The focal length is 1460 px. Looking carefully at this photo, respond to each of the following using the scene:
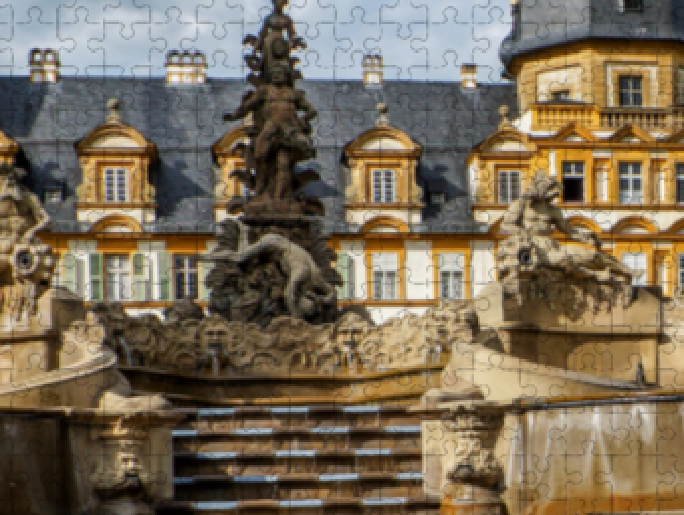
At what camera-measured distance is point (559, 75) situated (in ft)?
238

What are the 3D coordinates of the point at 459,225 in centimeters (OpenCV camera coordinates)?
(591, -163, 7351)

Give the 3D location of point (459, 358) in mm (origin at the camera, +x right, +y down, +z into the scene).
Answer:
(1369, 1182, 17027)

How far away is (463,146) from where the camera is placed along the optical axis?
78864mm

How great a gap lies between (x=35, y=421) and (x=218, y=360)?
565cm

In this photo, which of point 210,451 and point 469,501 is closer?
point 469,501

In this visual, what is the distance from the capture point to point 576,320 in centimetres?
1973

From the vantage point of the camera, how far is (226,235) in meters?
22.7

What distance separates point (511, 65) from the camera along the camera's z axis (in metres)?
76.9

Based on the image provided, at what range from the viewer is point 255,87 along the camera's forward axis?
76.0 ft

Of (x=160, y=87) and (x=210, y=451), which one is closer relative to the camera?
(x=210, y=451)

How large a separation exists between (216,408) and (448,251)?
186 ft

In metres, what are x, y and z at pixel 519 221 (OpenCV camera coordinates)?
(2.42, -0.50, 19.80)

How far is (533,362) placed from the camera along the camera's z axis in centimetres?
1797

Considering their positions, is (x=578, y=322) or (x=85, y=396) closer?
(x=85, y=396)

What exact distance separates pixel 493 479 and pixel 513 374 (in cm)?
344

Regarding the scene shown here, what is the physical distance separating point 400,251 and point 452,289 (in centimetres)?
344

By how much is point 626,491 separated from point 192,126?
221ft

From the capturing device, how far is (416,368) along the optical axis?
62.9 ft

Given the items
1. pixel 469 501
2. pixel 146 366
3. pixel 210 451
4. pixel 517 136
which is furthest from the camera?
pixel 517 136

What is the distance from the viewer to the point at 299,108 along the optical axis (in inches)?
908

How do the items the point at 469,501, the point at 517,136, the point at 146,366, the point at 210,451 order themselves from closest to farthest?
the point at 469,501
the point at 210,451
the point at 146,366
the point at 517,136

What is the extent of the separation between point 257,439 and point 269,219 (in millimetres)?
6904
